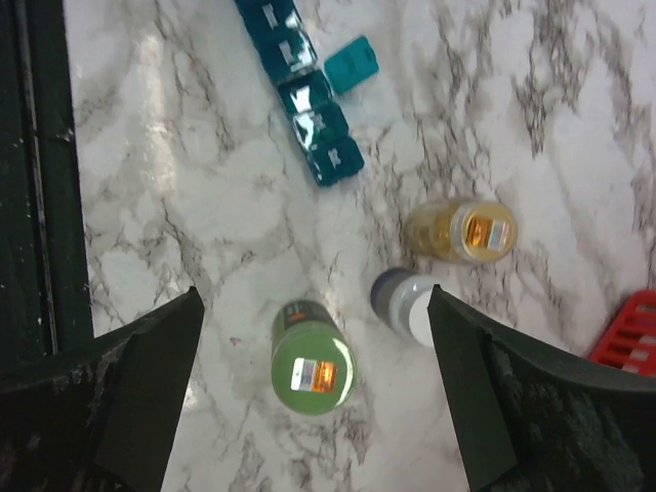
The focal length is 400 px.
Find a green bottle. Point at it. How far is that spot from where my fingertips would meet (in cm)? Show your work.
Where the fingertips would meet: at (314, 301), depth ≈ 14.9 cm
Green bottle: at (313, 361), depth ≈ 22.8 cm
Ahead = object depth - fingertip depth = 22.8 - 14.9 = 7.9 cm
Right of the fingertips ≈ -0.4 cm
Down from the fingertips ≈ 4.4 cm
Distance = √(ahead² + right² + down²) = √(7.9² + (-0.4)² + 4.4²) = 9.1 cm
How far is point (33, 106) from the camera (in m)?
0.303
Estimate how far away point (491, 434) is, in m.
0.094
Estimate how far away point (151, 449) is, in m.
0.106
